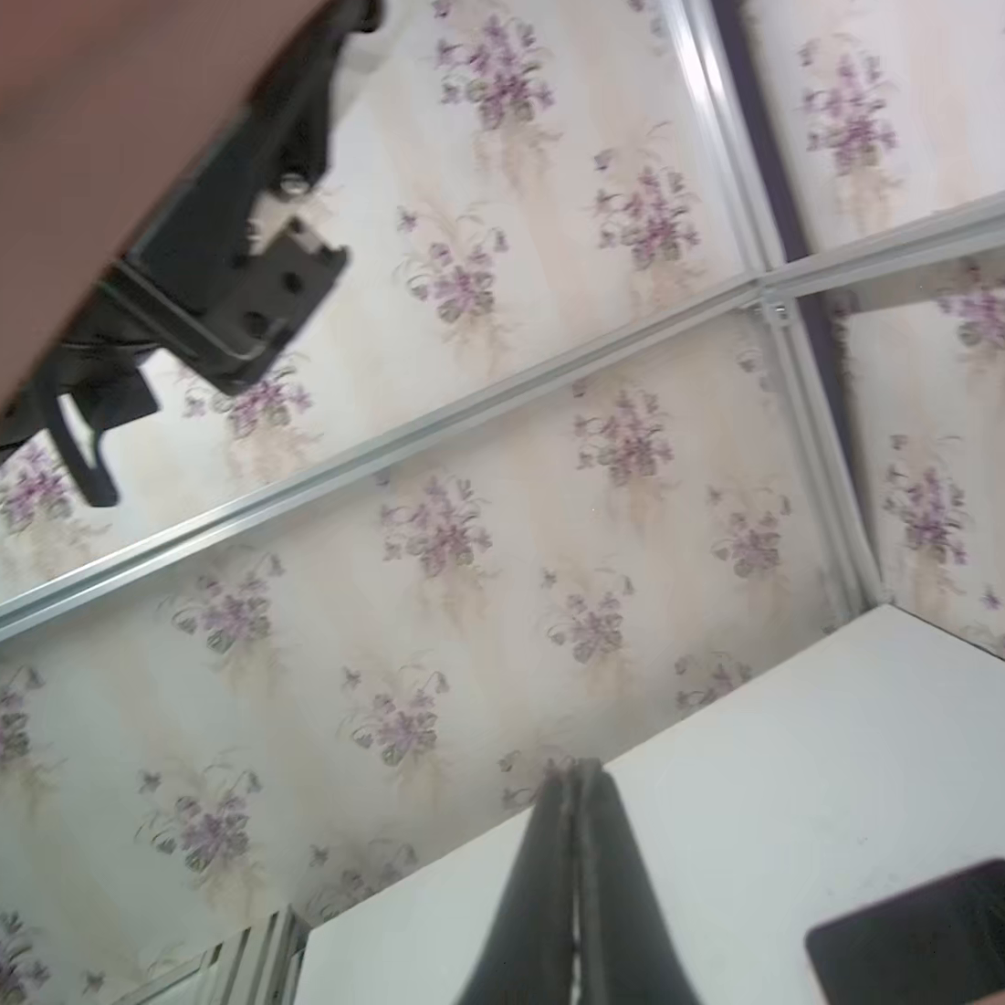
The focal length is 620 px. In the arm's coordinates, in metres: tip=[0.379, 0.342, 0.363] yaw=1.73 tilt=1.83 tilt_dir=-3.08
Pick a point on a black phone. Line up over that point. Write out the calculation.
Black phone: pixel (968, 938)
Where the gripper would land: below the image
Offset right in the image ≈ 0.134 m
Offset up in the image ≈ 0.240 m
Image right, in the arm's axes = (cos(yaw), sin(yaw)) = (cos(1.73), sin(1.73)) = (-0.159, 0.987)
Image up, in the arm's axes = (-sin(yaw), cos(yaw)) = (-0.987, -0.159)
Move = offset right * image right + offset up * image up = 0.134 * (-0.159, 0.987) + 0.240 * (-0.987, -0.159) = (-0.258, 0.094) m
Goal = tip + move = (0.379, 0.342) + (-0.258, 0.094) = (0.121, 0.436) m
Distance to move = sqrt((-0.258)^2 + 0.094^2) = 0.275 m
Lined up before moving (within 0.02 m)? 0.275 >= 0.02, so no
